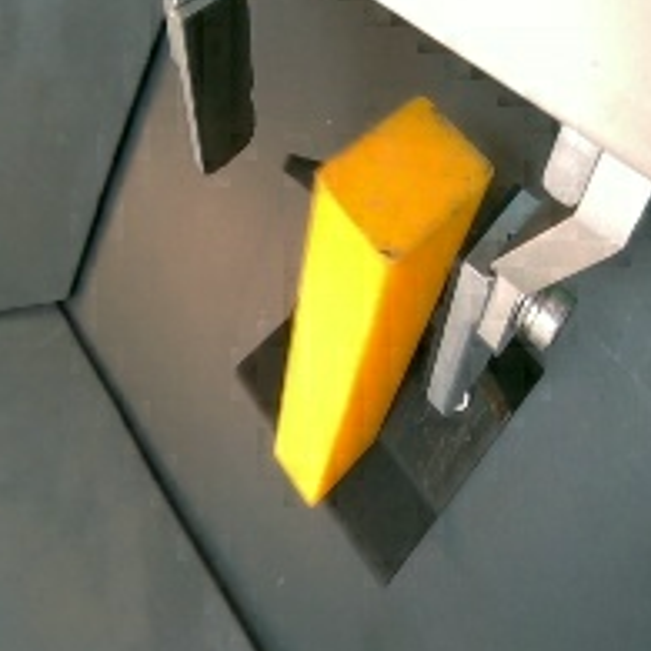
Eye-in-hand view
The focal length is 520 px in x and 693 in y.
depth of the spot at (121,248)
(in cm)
39.1 cm
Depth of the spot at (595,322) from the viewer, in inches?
9.4 in
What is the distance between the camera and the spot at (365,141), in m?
0.159 m
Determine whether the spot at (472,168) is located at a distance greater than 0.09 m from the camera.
yes
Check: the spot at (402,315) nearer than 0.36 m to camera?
yes
